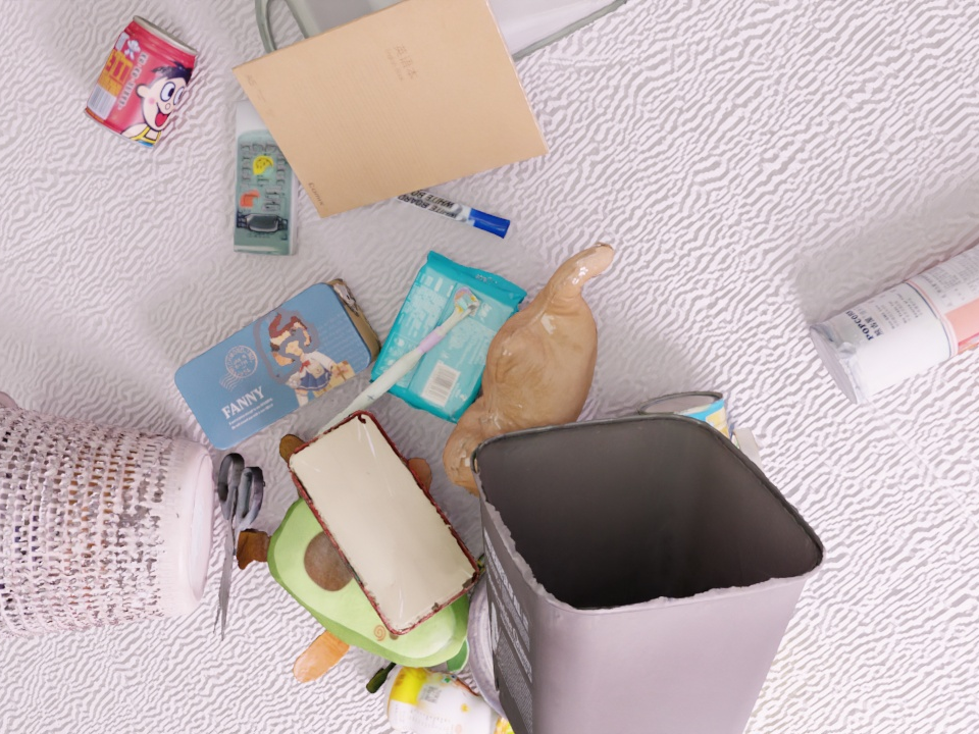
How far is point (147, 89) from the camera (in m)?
0.77
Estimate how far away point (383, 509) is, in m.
0.71
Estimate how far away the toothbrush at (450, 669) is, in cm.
86.4
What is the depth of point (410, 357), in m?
0.77
